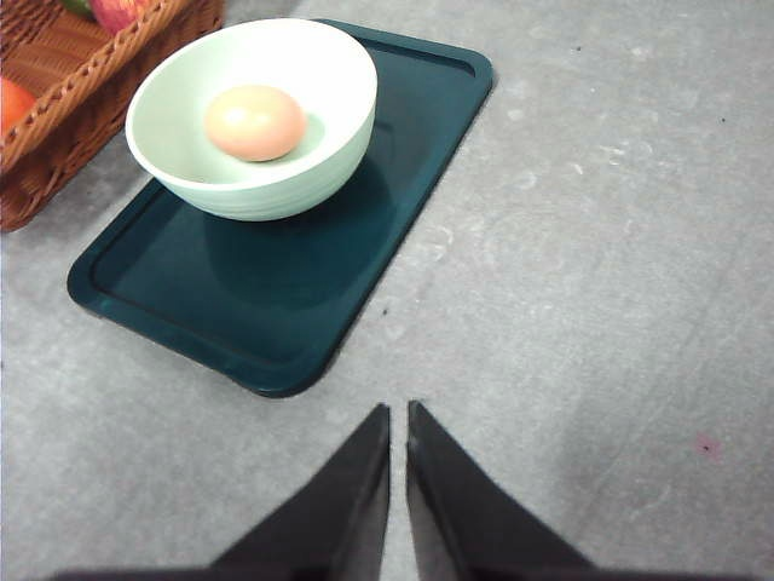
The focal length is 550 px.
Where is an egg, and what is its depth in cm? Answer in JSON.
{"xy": [254, 121], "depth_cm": 30.9}
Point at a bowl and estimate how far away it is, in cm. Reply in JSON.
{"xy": [307, 59], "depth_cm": 32.6}
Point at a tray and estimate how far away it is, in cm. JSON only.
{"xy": [256, 299], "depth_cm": 29.2}
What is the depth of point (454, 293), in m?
0.29
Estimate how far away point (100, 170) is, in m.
0.36
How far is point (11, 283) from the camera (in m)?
0.32
